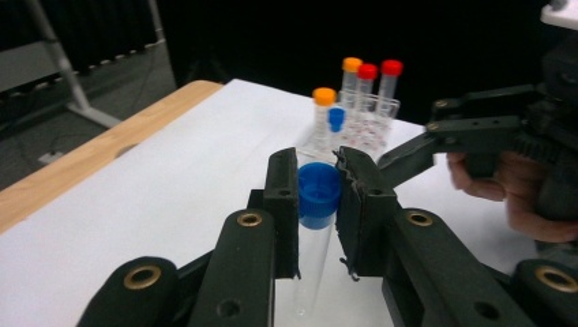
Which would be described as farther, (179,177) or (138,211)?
(179,177)

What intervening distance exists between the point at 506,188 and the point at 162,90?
1918 millimetres

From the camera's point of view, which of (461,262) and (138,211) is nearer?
(461,262)

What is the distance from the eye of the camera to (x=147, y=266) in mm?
58

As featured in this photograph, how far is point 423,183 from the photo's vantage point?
14.83 inches

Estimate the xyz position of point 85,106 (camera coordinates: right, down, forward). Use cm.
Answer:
(-106.3, -29.7, 153.9)

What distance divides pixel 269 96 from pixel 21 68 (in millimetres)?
1435

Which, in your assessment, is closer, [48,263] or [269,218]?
[269,218]

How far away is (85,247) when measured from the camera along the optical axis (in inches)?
11.50

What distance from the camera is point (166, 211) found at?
33.0 centimetres

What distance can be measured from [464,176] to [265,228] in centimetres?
17.4

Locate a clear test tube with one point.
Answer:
(318, 198)

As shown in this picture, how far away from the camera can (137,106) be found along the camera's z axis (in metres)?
1.658

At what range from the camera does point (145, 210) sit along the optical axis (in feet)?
1.083

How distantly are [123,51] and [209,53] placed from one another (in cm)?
111.4

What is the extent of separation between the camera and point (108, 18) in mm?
1963

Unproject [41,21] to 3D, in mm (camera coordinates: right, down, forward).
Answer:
(-1066, -618, 1271)

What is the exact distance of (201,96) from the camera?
1.874ft
